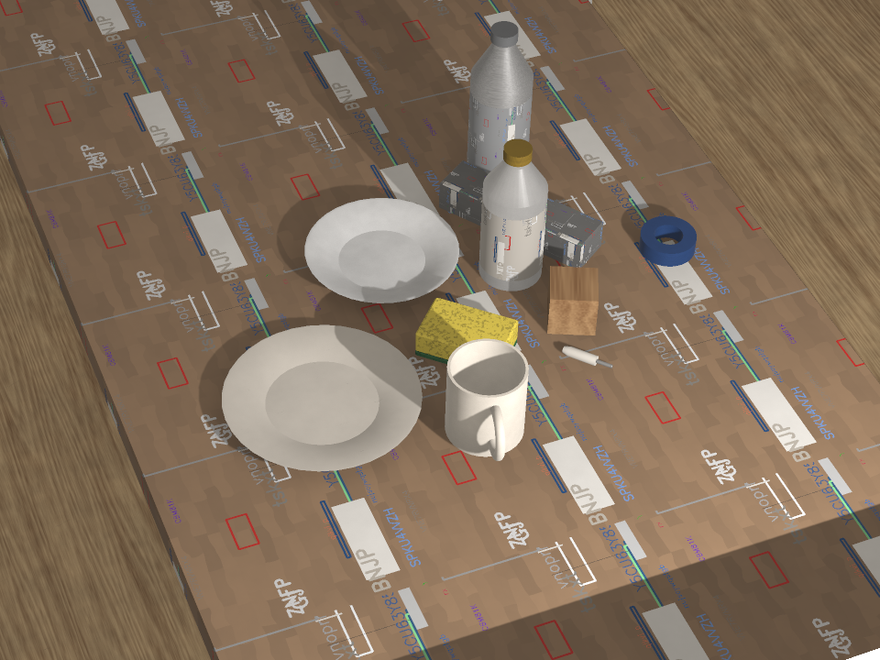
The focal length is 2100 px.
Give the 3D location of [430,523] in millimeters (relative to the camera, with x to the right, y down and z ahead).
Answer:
(-9, 188, 2040)

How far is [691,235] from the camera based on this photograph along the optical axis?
7.595 ft

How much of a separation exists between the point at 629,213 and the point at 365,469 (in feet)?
1.586

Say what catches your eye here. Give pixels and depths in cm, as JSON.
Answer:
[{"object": "plate", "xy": [381, 250], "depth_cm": 230.7}, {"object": "bottle", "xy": [513, 220], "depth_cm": 220.0}]

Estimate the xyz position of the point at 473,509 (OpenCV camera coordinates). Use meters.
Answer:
(0.033, 0.175, 2.055)

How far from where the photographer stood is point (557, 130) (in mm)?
2466

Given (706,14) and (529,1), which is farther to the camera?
(706,14)

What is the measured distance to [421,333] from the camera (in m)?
2.178

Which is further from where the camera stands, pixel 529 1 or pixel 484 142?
pixel 529 1

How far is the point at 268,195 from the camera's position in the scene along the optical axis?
2373 millimetres

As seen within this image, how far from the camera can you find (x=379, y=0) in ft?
8.657

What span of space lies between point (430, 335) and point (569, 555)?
29.5 centimetres

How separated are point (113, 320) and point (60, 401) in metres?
0.915

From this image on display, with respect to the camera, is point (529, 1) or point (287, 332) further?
point (529, 1)

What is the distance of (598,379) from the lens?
218.2 centimetres

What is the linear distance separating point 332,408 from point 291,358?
0.262 ft

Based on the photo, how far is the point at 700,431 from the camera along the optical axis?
7.003 feet

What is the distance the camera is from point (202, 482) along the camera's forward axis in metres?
2.070
